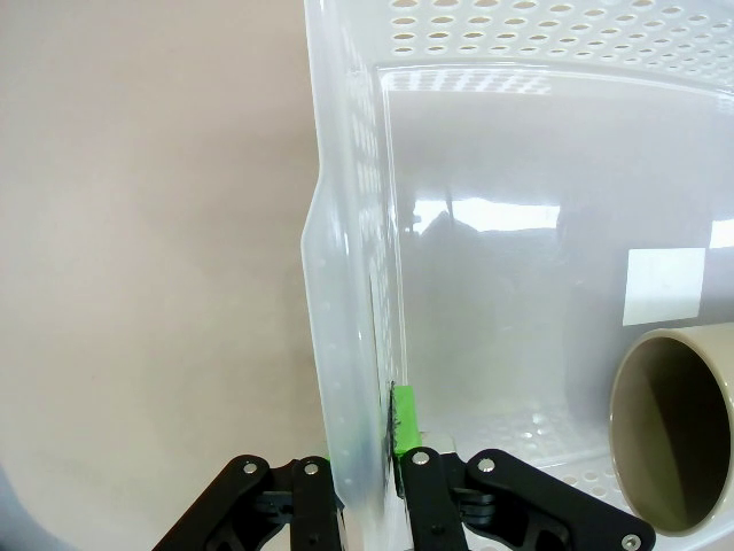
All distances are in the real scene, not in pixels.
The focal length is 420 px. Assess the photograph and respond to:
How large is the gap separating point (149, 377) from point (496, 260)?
0.626ft

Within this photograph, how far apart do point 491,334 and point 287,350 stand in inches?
3.70

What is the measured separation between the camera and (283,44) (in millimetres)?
157

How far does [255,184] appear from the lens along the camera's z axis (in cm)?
17.5

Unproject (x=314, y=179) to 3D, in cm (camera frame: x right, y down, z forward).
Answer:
(-2.2, -4.3, 17.1)

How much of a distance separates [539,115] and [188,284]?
17.4cm

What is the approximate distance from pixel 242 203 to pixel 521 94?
126mm

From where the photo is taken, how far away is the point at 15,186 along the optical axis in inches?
7.48

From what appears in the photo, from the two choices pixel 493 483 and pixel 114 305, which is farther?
pixel 114 305

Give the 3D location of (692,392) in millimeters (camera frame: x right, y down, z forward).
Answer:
(176, 60, 170)

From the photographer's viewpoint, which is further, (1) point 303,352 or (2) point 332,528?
(1) point 303,352

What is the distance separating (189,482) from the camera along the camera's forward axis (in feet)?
0.743

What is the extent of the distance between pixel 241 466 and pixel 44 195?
20.6 cm

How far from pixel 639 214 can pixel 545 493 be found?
0.422 feet

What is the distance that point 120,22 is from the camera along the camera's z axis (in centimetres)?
16.0

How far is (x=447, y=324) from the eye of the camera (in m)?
0.170

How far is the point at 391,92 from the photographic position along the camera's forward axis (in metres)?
0.147

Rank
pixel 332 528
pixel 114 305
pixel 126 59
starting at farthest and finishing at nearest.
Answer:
pixel 114 305, pixel 126 59, pixel 332 528

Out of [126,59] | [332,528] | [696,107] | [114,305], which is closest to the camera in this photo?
[332,528]

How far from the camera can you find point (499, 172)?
0.497ft

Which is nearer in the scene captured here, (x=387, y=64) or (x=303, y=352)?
(x=387, y=64)

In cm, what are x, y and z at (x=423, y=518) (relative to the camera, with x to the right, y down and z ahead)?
(1.3, 5.1, 7.9)

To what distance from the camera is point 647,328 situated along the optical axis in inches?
6.41
